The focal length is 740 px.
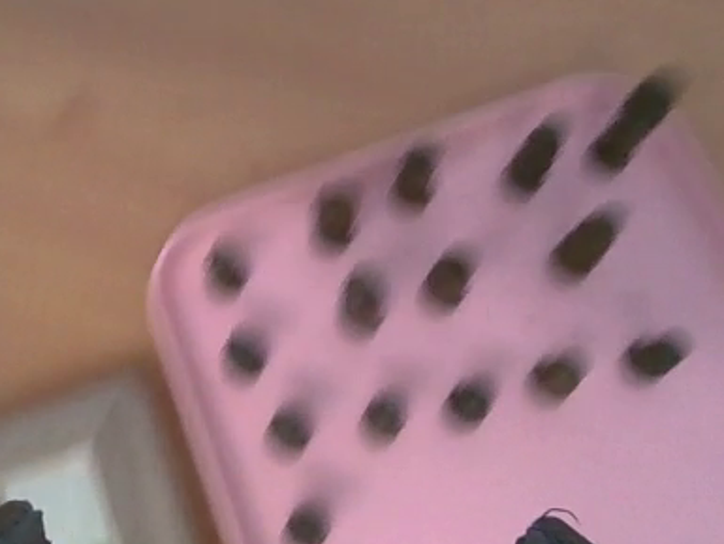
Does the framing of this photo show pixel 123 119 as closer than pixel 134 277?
No

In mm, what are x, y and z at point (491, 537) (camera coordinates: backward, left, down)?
(-264, -45, 94)

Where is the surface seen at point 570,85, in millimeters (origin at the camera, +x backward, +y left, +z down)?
(-316, -85, -77)

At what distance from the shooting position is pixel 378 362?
0.283m

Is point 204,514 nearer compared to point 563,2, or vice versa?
point 204,514

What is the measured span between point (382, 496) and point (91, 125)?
0.199m

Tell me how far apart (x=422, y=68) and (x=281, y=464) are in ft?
0.595

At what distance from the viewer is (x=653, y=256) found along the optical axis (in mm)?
305

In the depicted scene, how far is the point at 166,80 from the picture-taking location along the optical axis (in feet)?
1.064

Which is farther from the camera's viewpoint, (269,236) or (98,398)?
(269,236)

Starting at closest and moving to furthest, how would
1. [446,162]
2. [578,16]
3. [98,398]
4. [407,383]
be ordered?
[98,398] → [407,383] → [446,162] → [578,16]

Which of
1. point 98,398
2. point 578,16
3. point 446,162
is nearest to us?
point 98,398

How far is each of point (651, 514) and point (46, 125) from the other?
0.946ft

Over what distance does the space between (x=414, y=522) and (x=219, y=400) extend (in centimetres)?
8.4

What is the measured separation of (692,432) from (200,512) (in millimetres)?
182

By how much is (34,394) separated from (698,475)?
24.9 cm

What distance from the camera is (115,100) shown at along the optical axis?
1.049 ft

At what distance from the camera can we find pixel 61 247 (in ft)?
0.967

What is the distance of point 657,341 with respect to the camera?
0.279m

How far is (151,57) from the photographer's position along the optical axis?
32.8 cm

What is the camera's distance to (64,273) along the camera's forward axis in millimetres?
291

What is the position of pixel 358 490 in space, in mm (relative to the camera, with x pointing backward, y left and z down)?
(-267, 2, 79)

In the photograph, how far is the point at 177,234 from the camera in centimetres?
28.5
